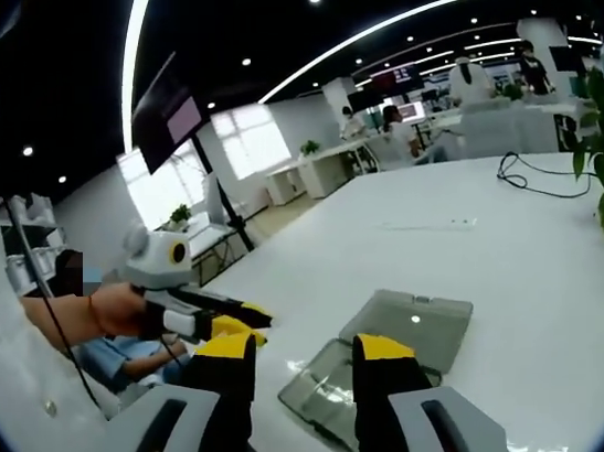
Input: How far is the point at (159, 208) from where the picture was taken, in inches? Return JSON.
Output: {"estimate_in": 163.3}
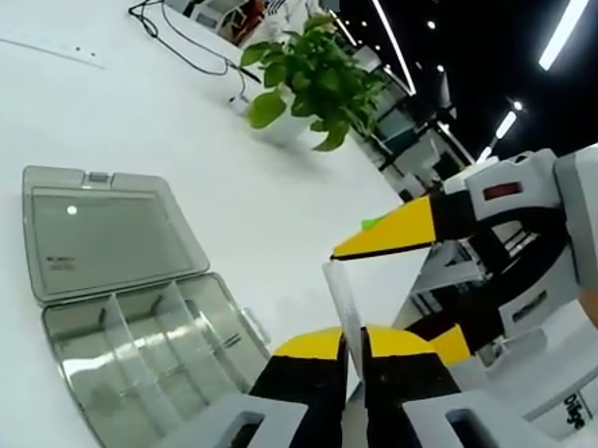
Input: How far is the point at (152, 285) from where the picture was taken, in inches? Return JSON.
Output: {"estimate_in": 7.5}
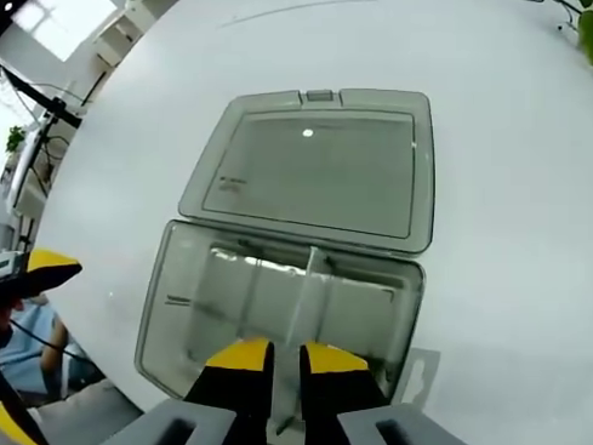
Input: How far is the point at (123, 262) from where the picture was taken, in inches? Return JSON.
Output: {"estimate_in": 9.3}
